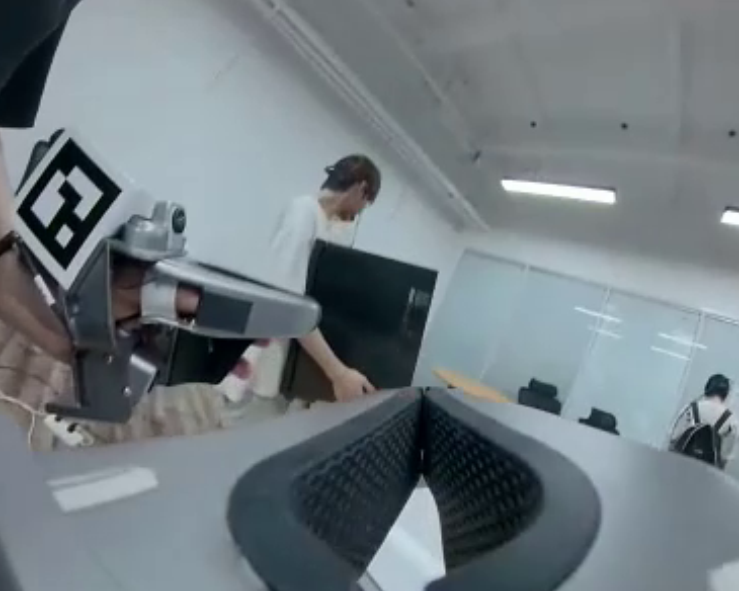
extra camera distance point (444, 254) compared to point (659, 175) (m): 2.2
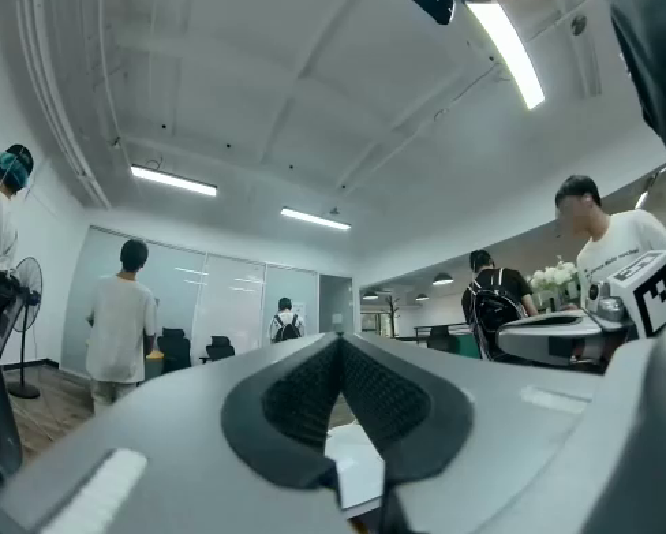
extra camera distance point (446, 202) compared to point (205, 82) (m): 1.6
